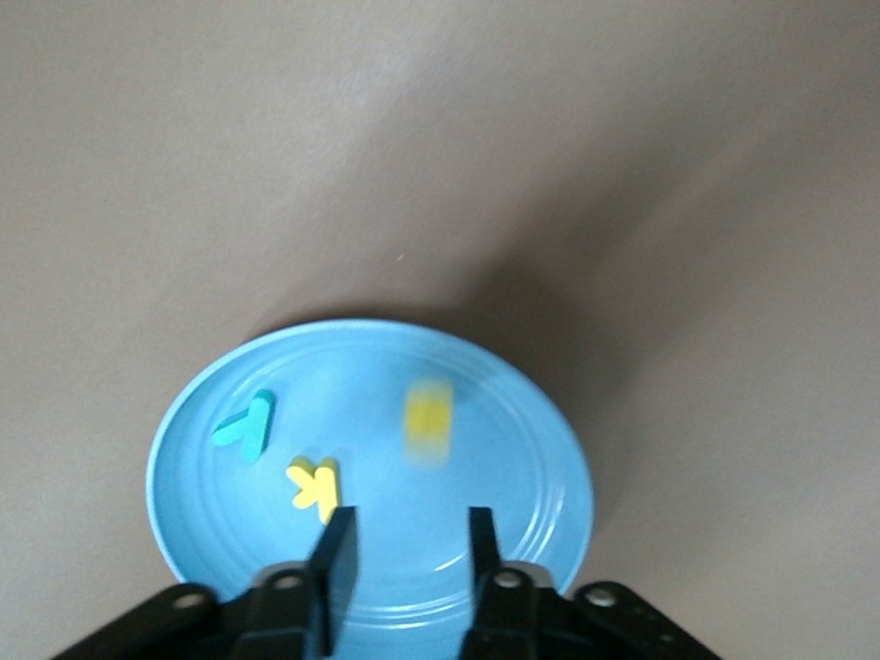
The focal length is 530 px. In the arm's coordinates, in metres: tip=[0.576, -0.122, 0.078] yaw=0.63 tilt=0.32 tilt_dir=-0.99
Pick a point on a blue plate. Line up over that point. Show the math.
Blue plate: at (402, 420)
Spot straight below the gripper: (422, 407)
Offset right in the image ≈ -0.010 m
Offset up in the image ≈ -0.007 m
Image right, in the arm's axes = (cos(yaw), sin(yaw)) = (cos(0.63), sin(0.63)) = (0.808, 0.589)
Image up, in the arm's axes = (-sin(yaw), cos(yaw)) = (-0.589, 0.808)
Move = offset right × image right + offset up × image up = -0.010 × (0.808, 0.589) + (-0.007) × (-0.589, 0.808) = (-0.004, -0.012) m
Goal = tip + move = (0.576, -0.122) + (-0.004, -0.012) = (0.572, -0.134) m
Length of the move = √((-0.004)² + (-0.012)²) = 0.013 m
Already lined up (within 0.02 m)? 0.013 < 0.02, so yes
